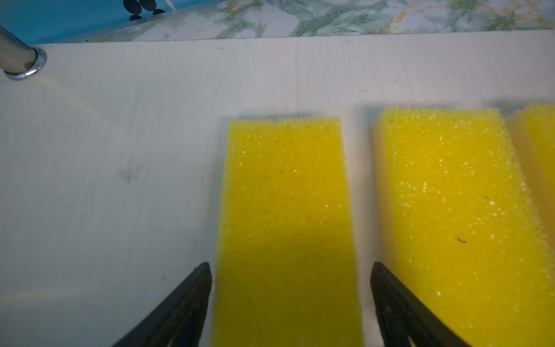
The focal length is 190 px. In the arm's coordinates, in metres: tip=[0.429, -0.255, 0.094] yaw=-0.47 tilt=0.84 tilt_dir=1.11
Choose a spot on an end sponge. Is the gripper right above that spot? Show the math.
End sponge: at (285, 210)
Where the gripper would land: (287, 273)
Offset right in the picture ≈ -0.001 m
Offset up in the picture ≈ 0.026 m
Picture right, in the arm's axes = (cos(yaw), sin(yaw)) = (cos(-0.47), sin(-0.47)) = (0.892, -0.453)
Picture up, in the arm's axes = (-sin(yaw), cos(yaw)) = (0.453, 0.892)
Move = offset right · picture right + offset up · picture up = -0.001 · (0.892, -0.453) + 0.026 · (0.453, 0.892) = (0.011, 0.024) m
New position = tip + move = (0.429, -0.255) + (0.011, 0.024) = (0.440, -0.231) m
Length of the move = √(0.011² + 0.024²) = 0.026 m
Lined up (within 0.02 m)? 0.026 ≥ 0.02, so no
